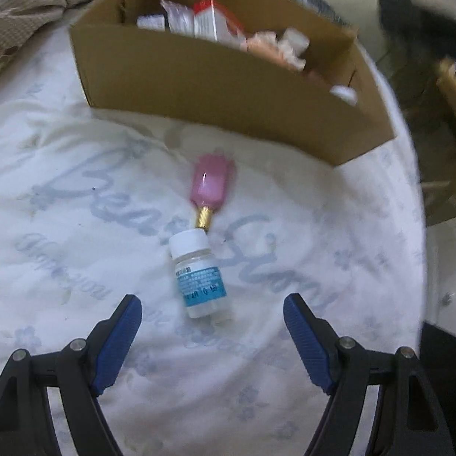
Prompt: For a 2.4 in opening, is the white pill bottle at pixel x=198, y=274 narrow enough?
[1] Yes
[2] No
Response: 1

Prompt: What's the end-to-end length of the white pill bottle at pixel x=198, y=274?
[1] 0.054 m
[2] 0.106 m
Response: 1

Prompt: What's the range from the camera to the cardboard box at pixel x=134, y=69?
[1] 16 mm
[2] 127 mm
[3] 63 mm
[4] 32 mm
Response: 2

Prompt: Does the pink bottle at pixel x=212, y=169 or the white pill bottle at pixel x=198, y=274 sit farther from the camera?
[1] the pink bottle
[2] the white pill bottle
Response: 1

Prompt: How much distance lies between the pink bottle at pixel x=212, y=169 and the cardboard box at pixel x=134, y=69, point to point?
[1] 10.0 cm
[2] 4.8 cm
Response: 1

